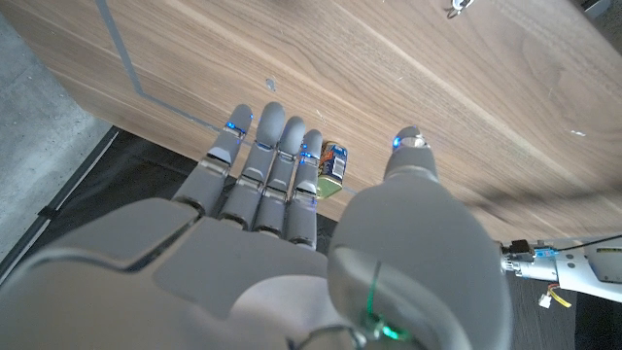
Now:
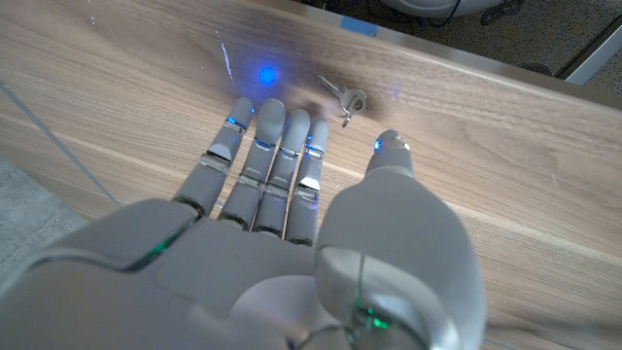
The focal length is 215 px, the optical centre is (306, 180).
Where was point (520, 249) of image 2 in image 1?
[497, 148]
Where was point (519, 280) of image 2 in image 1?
[481, 174]
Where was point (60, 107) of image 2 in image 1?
out of view
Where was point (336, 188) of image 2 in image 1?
[398, 80]
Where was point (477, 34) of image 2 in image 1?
out of view
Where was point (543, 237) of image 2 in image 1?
[516, 139]
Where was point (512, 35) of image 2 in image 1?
out of view
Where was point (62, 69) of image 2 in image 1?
out of view
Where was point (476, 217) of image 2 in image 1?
[486, 119]
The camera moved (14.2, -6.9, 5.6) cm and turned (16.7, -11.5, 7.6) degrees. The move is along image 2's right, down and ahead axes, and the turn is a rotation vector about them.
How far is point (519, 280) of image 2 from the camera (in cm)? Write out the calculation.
Match in image 1: (481, 174)
Lens distortion: small, but non-square pixels can throw off triangulation
Depth ≈ 27.4 cm
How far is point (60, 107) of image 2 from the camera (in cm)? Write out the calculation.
Match in image 1: out of view, so can't triangulate
Depth ≈ 26.9 cm
